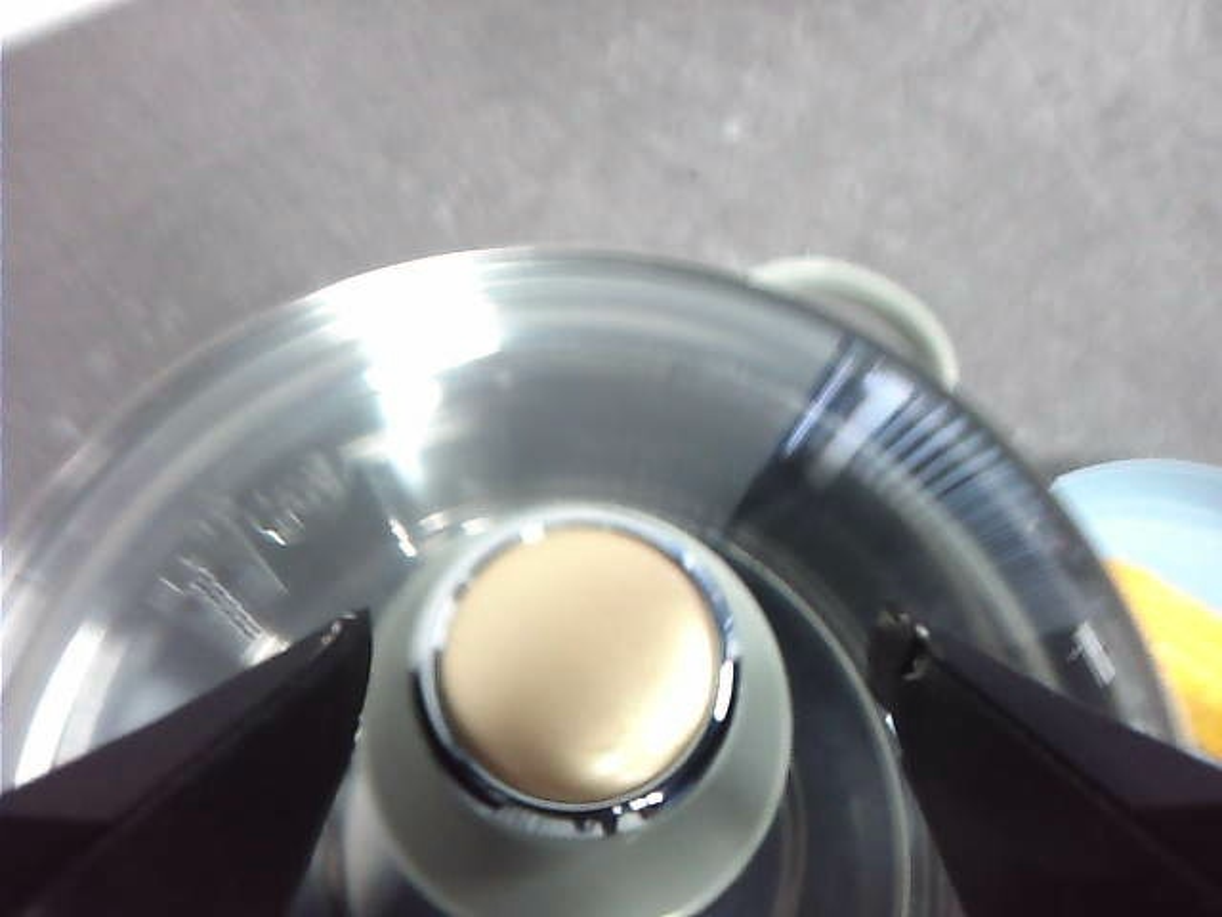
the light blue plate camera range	34.6 centimetres
